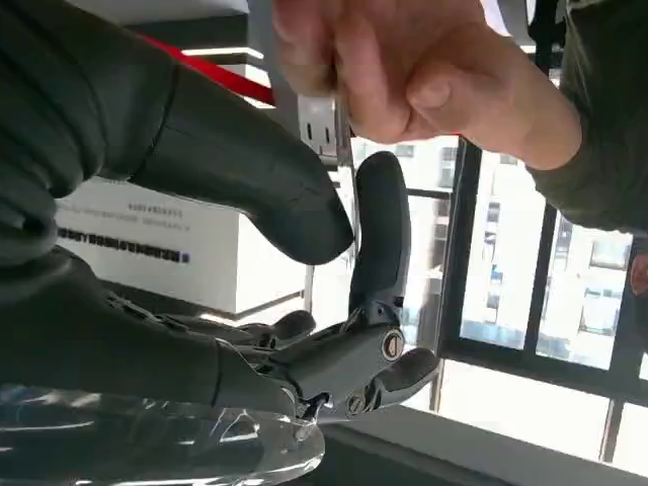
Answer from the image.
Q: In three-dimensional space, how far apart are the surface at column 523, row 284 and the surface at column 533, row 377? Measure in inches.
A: 24.4 in
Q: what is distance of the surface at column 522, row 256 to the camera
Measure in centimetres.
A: 292.2 cm
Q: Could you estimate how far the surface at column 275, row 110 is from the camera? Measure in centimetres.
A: 124.5 cm
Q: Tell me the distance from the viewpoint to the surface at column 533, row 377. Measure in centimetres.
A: 274.1 cm
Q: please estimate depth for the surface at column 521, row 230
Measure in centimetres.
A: 293.6 cm
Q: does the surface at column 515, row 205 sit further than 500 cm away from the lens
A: no
